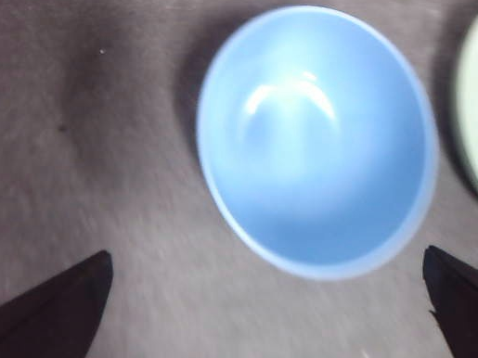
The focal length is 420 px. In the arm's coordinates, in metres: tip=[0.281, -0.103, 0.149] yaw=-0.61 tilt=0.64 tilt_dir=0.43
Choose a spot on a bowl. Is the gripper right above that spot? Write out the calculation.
Bowl: pixel (316, 147)
Where the gripper would land: (193, 250)
Offset right in the image ≈ 0.074 m
Offset up in the image ≈ 0.062 m
Image right, in the arm's axes = (cos(yaw), sin(yaw)) = (cos(-0.61), sin(-0.61)) = (0.820, -0.573)
Image up, in the arm's axes = (-sin(yaw), cos(yaw)) = (0.573, 0.820)
Move = offset right · image right + offset up · image up = 0.074 · (0.820, -0.573) + 0.062 · (0.573, 0.820) = (0.096, 0.008) m
New position = tip + move = (0.281, -0.103) + (0.096, 0.008) = (0.377, -0.095) m
Distance to move = √(0.096² + 0.008²) = 0.096 m
Lined up (within 0.02 m)? 0.096 ≥ 0.02, so no
